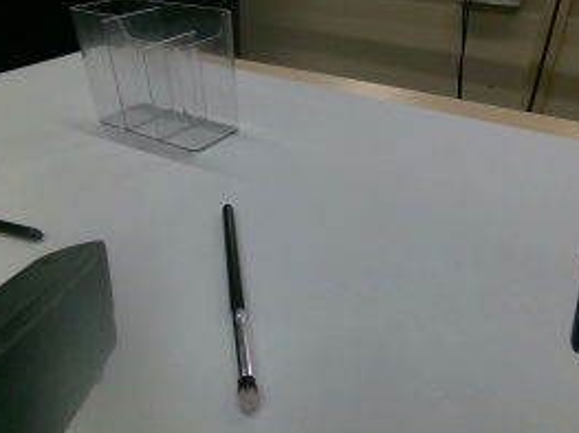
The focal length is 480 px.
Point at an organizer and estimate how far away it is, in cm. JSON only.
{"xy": [155, 45], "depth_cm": 35.2}
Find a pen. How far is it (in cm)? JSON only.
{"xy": [249, 396], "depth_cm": 19.7}
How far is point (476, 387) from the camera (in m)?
0.20
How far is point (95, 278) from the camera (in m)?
0.08
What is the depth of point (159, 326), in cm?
23.5
